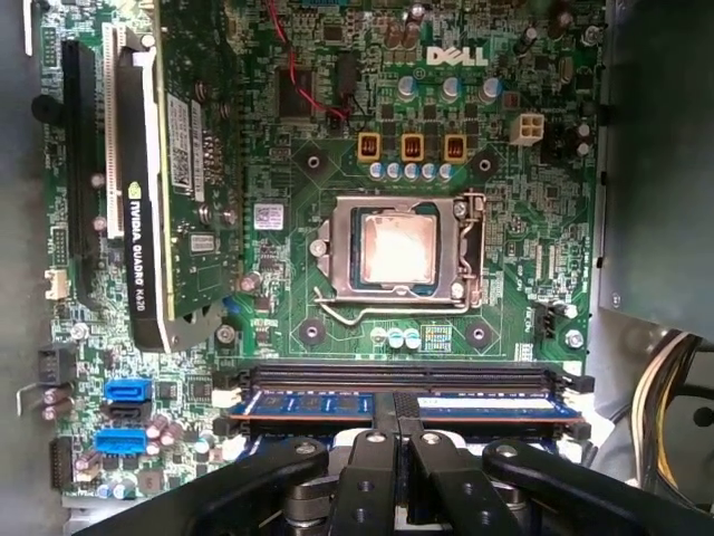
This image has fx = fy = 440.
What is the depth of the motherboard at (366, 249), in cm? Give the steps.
Actual span ≈ 24.6 cm
Edge pixels: (48, 249), (591, 249)
Span in pixels = 591 - 48 = 543 px
Depth = focal length · actual span / span in pixels = 440 · 24.6 / 543 = 19.9 cm
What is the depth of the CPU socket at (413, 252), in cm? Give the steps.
Actual span ≈ 7.6 cm
Edge pixels: (311, 251), (482, 253)
Span in pixels = √((482 - 311)² + (253 - 251)²) = 171 px
Depth = focal length · actual span / span in pixels = 440 · 7.6 / 171 = 19.6 cm
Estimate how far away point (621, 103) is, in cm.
19.2
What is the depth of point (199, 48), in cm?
14.5
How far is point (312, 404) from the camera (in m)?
0.181
